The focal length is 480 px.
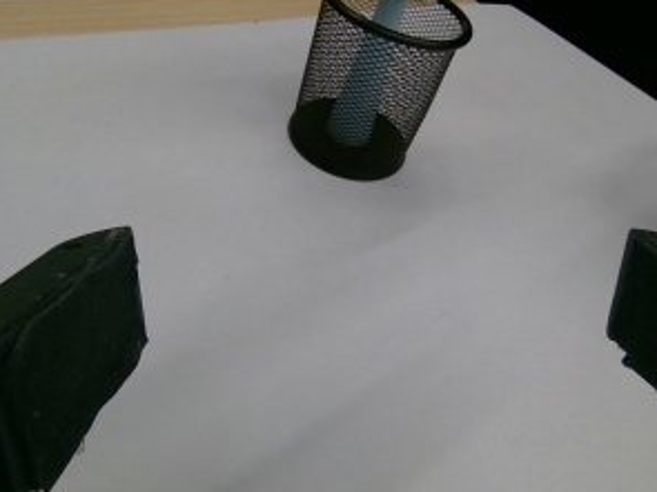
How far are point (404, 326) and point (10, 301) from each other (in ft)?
0.654

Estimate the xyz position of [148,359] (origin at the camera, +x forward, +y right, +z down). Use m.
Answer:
(0.201, -0.074, 0.047)

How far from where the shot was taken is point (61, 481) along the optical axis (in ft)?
0.545

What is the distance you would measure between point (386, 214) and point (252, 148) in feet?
0.309

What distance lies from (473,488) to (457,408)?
35mm

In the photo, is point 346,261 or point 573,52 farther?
point 573,52

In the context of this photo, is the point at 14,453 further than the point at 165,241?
No

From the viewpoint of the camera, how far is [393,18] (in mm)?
265

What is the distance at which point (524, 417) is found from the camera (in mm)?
226

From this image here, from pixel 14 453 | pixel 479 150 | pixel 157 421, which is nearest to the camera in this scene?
pixel 14 453

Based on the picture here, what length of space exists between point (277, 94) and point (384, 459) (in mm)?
258

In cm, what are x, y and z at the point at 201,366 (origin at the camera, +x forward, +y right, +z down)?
(20.5, -5.3, 5.1)

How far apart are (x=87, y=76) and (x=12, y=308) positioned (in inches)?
11.71

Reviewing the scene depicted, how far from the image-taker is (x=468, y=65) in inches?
18.56

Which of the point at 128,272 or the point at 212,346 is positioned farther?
the point at 212,346

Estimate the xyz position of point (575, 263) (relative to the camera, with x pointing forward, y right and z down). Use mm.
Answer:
(312, 163, 12)

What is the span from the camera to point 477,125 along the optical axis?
1.302ft

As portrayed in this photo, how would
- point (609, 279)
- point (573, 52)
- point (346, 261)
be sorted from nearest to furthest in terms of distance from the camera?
point (346, 261), point (609, 279), point (573, 52)

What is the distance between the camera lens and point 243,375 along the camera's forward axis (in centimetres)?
20.7

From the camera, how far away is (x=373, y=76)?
0.839 ft

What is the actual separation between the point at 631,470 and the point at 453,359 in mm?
96

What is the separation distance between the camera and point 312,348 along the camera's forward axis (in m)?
0.223

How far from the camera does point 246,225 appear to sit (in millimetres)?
262
